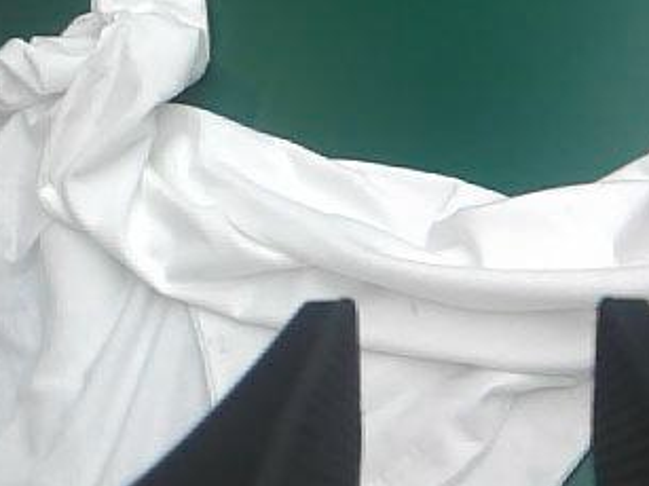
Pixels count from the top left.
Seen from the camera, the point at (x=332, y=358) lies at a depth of 10.6 cm.
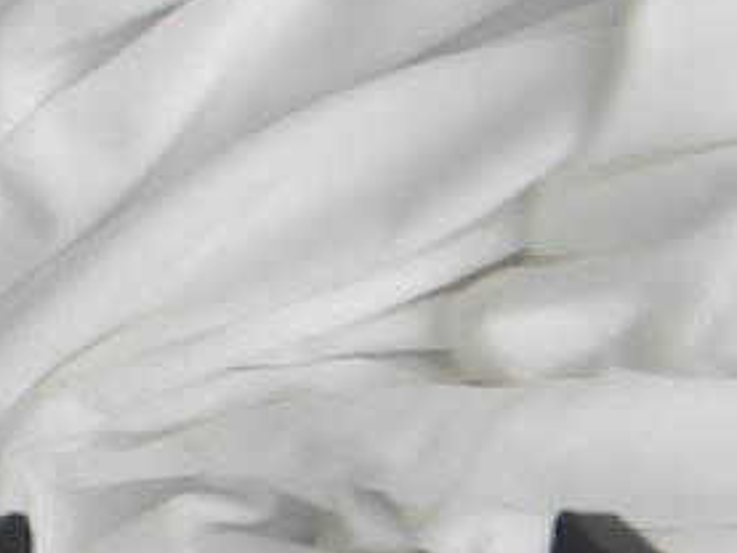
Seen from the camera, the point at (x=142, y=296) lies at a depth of 22.4 cm.
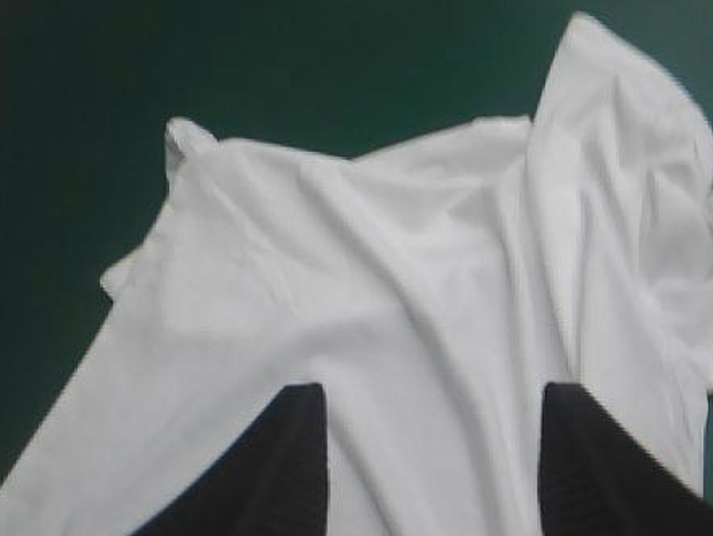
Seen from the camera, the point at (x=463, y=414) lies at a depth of 49.2 cm.
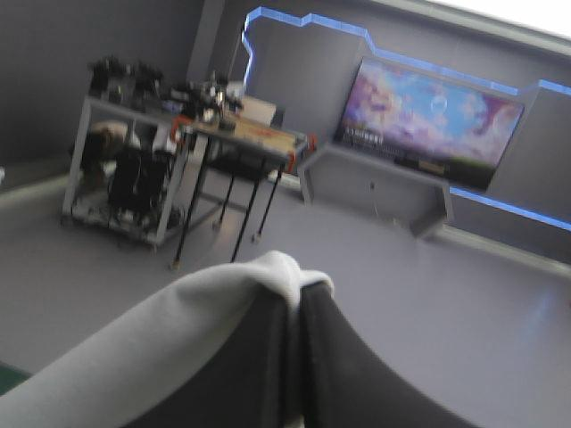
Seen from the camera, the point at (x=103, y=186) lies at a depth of 257.3 cm.
